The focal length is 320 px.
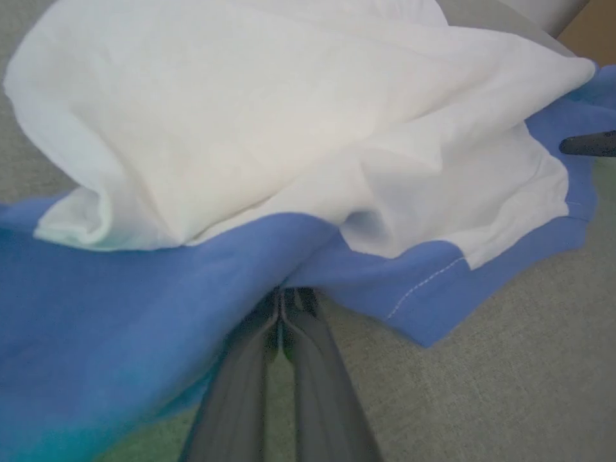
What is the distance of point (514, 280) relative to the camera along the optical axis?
0.163 m

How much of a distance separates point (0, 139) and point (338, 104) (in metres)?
0.143

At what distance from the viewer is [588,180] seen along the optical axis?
206 millimetres

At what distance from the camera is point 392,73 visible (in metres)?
0.163

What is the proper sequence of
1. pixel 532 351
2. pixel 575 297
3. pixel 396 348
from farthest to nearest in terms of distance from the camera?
pixel 575 297
pixel 532 351
pixel 396 348

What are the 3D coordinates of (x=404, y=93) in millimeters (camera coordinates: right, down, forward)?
(49, -69, 159)

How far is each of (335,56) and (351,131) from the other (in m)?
0.048

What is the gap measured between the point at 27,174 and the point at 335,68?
142 mm

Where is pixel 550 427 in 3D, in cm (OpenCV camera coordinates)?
(10.9, 8.8, 14.2)

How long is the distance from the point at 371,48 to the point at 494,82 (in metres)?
0.081

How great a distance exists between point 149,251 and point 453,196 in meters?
0.134

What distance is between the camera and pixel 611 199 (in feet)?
0.746

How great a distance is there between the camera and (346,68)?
0.519 ft

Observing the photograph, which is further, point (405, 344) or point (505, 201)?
point (505, 201)

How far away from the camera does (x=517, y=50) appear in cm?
21.2

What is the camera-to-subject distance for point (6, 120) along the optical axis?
0.388 ft

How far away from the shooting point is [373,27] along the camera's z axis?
0.185 m

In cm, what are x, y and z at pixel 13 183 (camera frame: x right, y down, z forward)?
(-10.9, -1.8, 10.8)

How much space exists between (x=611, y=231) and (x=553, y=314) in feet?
0.325

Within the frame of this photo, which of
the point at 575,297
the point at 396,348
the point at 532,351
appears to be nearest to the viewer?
the point at 396,348

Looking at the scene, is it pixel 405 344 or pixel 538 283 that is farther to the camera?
pixel 538 283

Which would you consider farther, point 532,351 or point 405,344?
point 532,351

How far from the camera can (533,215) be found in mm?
166
